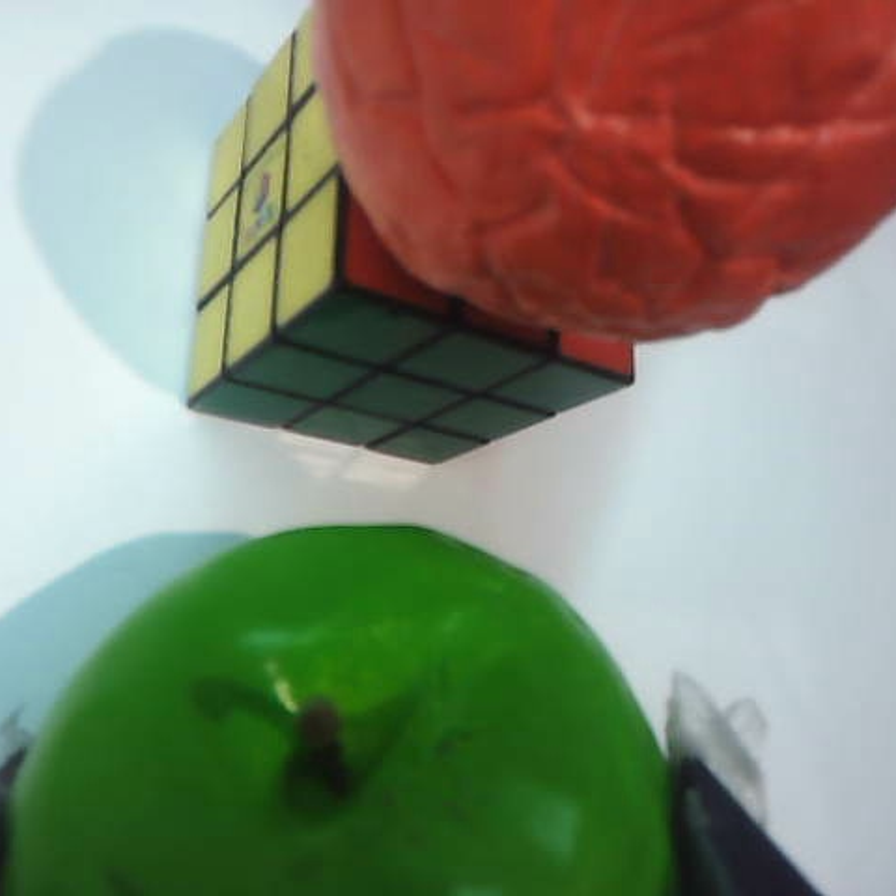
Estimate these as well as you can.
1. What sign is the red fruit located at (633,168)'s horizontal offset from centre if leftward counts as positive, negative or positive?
Negative.
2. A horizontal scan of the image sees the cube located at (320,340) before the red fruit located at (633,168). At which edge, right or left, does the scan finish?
Right.
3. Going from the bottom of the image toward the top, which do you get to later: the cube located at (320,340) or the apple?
The cube.
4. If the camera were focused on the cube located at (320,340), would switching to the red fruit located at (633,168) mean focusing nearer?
Yes.
